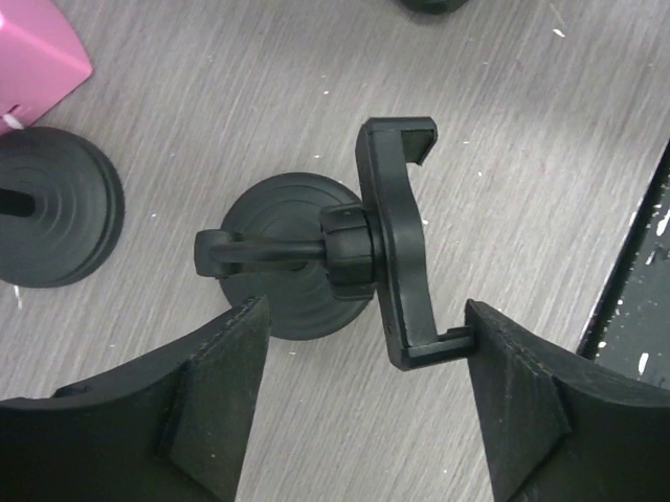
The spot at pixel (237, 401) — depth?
4.6 inches
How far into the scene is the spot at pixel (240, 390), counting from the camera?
4.7 inches
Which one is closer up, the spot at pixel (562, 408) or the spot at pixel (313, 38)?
The spot at pixel (562, 408)
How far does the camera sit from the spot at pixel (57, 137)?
12.8 inches
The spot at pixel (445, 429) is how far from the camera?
11.8 inches
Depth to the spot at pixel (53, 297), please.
13.3 inches
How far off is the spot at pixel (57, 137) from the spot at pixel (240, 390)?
11.3 inches
